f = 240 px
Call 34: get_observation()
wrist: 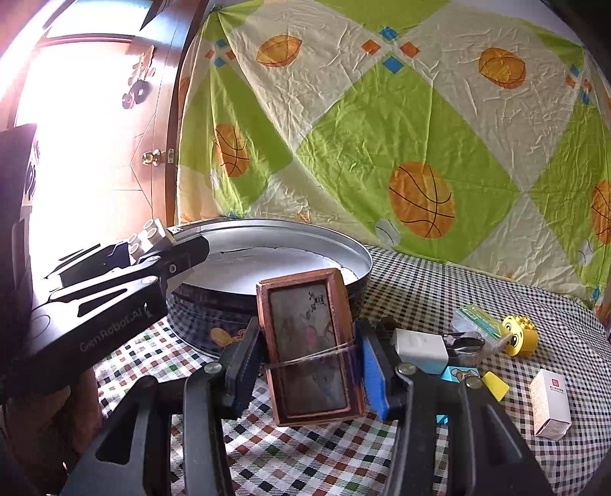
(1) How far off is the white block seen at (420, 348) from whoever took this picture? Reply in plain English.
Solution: I'd estimate 167 mm.
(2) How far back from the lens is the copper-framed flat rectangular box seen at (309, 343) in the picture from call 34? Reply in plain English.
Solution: The copper-framed flat rectangular box seen at (309, 343) in the picture from call 34 sits about 100 mm away.
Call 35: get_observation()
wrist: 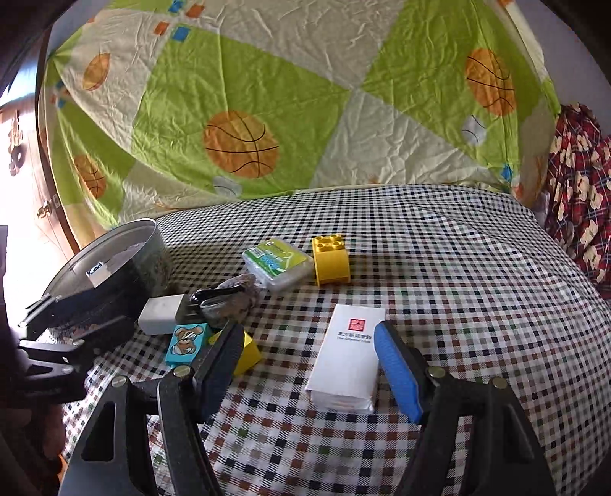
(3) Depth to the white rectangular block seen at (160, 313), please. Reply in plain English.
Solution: I'd say 181 mm.
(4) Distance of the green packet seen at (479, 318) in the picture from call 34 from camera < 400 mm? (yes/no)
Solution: Yes.
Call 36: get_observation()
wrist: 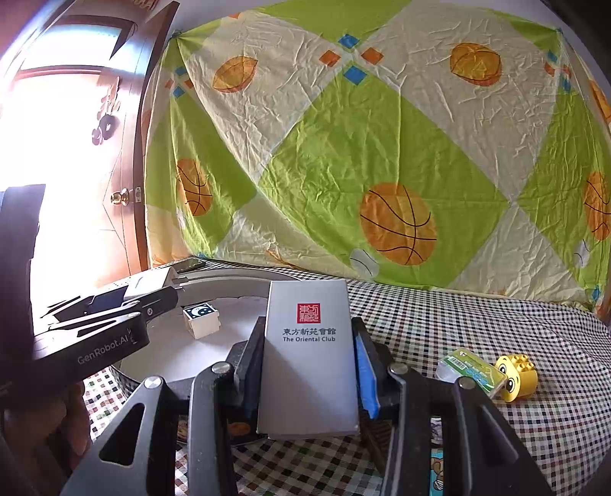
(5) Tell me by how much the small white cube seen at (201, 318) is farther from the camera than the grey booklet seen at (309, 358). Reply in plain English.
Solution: It's 179 mm farther away.
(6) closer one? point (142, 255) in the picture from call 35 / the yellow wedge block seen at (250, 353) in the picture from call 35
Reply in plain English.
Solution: That would be the yellow wedge block seen at (250, 353) in the picture from call 35.
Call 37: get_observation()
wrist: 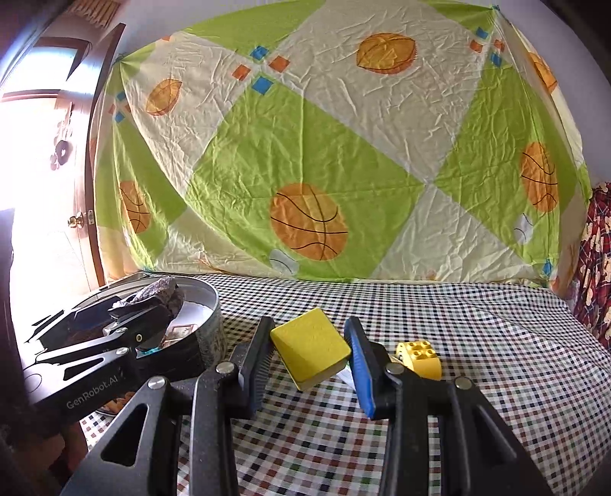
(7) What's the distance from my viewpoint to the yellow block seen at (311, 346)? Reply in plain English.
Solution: 99 mm.
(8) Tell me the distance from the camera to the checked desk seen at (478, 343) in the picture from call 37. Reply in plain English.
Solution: Depth: 250 mm.
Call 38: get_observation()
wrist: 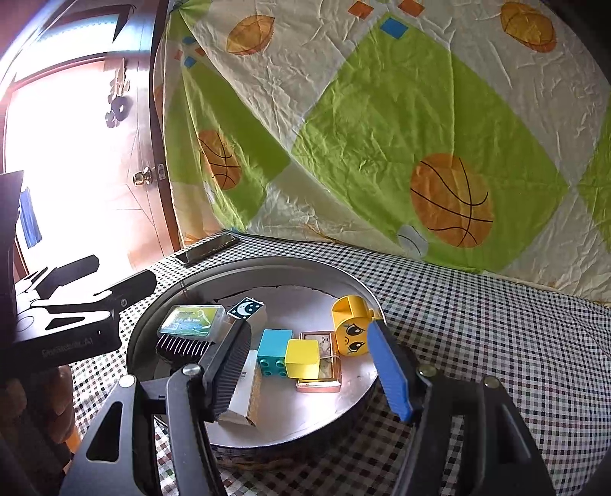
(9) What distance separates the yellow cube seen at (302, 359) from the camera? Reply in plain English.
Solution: Its depth is about 196 mm.
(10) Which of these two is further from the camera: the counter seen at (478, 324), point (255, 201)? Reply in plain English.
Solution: Point (255, 201) is deeper.
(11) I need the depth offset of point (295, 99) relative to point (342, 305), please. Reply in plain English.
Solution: Point (295, 99) sits 131 mm further back.
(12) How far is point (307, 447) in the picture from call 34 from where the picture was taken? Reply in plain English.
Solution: Its depth is about 117 mm.
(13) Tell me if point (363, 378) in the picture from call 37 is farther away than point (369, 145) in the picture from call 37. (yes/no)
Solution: No.
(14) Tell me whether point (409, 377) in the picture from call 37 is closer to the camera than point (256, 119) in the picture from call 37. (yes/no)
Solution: Yes.
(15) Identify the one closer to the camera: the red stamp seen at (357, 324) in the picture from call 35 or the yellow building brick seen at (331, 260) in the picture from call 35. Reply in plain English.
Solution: The red stamp.
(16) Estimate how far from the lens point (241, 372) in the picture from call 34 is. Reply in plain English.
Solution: I'd say 76 mm.
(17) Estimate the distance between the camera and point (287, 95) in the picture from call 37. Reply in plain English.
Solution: It's roughly 386 mm from the lens.
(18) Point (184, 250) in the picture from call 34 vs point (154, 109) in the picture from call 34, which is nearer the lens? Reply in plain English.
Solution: Looks like point (184, 250) in the picture from call 34.
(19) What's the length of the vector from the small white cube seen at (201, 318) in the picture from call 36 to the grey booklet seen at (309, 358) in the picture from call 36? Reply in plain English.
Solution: 228 mm or so.
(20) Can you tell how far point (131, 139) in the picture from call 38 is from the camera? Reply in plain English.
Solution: I'd estimate 617 mm.
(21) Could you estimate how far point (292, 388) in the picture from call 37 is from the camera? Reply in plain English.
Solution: About 217 mm.
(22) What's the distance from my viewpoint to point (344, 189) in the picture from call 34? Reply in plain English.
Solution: Maybe 517 mm.
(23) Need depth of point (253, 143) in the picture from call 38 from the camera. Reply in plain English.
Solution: The camera is 464 mm from point (253, 143) in the picture from call 38.
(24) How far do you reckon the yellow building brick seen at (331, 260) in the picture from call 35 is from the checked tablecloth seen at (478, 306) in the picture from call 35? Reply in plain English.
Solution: I get 155 mm.
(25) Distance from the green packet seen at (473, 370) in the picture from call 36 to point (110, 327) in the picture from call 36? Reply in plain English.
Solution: 304 mm or so.
